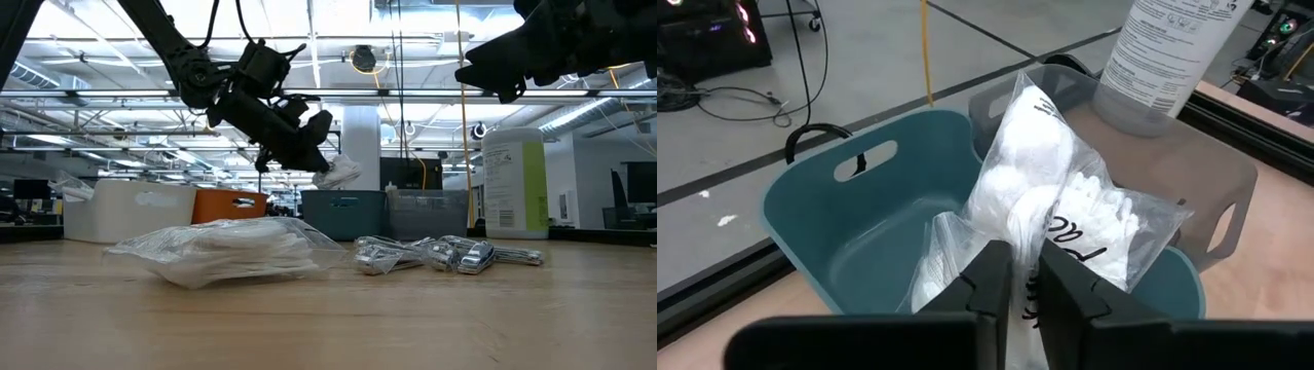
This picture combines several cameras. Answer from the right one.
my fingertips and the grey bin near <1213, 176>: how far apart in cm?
It's 22.7 centimeters.
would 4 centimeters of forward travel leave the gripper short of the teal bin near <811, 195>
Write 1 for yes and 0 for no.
1
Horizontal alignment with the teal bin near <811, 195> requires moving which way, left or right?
Left, judging by the image.
